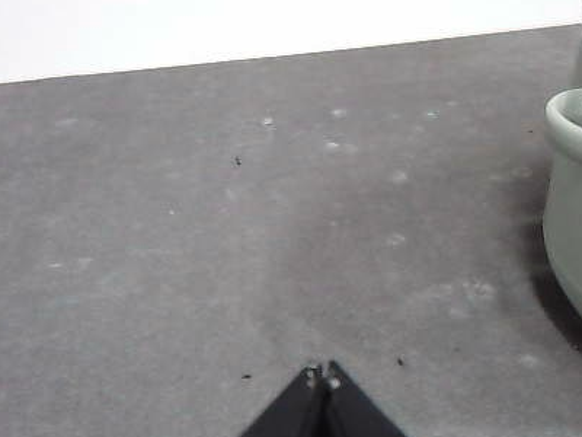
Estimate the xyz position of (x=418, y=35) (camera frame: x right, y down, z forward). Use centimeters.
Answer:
(14.8, -21.2, 77.4)

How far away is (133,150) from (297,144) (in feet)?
0.44

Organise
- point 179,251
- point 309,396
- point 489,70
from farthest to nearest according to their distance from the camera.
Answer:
point 489,70
point 179,251
point 309,396

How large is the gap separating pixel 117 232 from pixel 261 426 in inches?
13.89

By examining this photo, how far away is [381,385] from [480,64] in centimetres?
46.9

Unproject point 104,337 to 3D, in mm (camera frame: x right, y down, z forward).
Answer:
(-95, 61, 340)

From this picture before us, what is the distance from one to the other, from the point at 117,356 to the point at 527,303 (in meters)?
0.21

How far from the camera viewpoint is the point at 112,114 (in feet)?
2.08

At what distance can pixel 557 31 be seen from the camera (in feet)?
2.46

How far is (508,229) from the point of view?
39.7 centimetres

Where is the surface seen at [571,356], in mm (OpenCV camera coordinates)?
(129, 63, 297)

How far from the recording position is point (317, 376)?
12.1cm

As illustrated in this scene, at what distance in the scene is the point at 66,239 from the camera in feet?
1.42

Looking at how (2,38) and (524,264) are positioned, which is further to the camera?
(2,38)

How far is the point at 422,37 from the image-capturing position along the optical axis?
30.38 inches

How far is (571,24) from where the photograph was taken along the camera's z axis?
2.524 feet

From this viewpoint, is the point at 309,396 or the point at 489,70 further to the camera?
the point at 489,70

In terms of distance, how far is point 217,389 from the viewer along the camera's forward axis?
0.984 ft

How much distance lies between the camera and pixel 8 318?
0.36 m

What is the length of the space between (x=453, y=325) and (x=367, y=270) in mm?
66

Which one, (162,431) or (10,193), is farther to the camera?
(10,193)

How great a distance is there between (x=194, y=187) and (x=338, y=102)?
7.54 inches

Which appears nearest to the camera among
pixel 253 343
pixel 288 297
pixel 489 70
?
pixel 253 343
